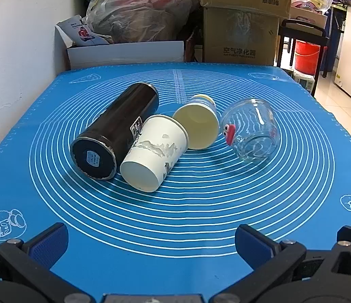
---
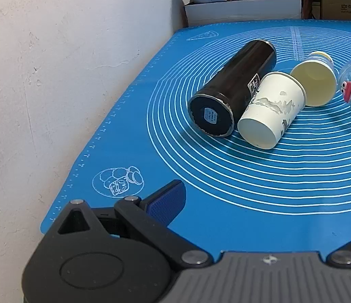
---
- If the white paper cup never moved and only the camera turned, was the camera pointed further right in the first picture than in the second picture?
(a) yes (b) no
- (a) yes
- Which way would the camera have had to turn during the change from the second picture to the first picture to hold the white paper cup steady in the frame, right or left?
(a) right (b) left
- (b) left
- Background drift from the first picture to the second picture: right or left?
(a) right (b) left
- (a) right
